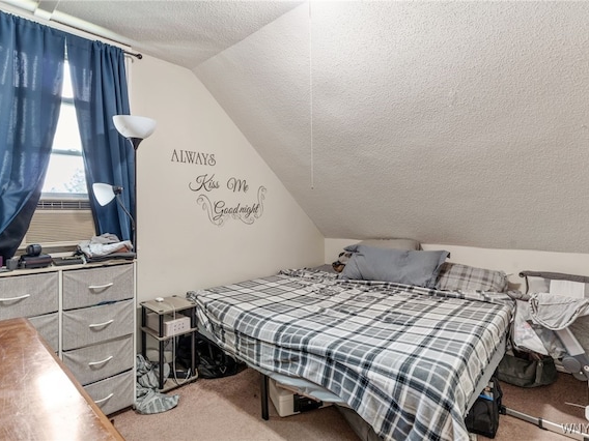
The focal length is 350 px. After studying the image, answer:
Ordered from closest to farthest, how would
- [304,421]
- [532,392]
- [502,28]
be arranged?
[502,28] < [304,421] < [532,392]

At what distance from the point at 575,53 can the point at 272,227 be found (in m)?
2.66

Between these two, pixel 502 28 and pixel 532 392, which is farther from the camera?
pixel 532 392

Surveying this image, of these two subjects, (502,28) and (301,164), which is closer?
(502,28)

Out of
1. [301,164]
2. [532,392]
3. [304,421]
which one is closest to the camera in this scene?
[304,421]

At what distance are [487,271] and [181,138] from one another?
2.78 m

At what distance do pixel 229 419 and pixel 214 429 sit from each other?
0.12 meters

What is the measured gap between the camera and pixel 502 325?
219 centimetres

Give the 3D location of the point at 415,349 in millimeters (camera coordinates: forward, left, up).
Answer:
(1677, -582, -623)

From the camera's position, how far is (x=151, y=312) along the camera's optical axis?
252 cm

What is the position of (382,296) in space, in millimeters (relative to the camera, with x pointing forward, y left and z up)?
(2737, -690, -601)

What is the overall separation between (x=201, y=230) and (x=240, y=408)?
1448 mm

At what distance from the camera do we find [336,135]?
9.18 ft

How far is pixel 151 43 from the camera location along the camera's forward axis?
246cm

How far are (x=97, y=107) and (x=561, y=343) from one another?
314 centimetres

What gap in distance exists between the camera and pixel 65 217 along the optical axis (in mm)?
2270

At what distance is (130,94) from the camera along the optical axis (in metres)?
2.55

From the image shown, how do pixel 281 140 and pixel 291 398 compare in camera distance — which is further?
pixel 281 140

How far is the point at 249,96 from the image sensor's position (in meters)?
2.89

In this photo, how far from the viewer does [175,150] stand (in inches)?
111

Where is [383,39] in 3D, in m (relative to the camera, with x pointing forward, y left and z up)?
(2.02, -0.52, 1.05)

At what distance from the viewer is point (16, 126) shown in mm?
1977

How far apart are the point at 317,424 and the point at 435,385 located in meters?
0.94
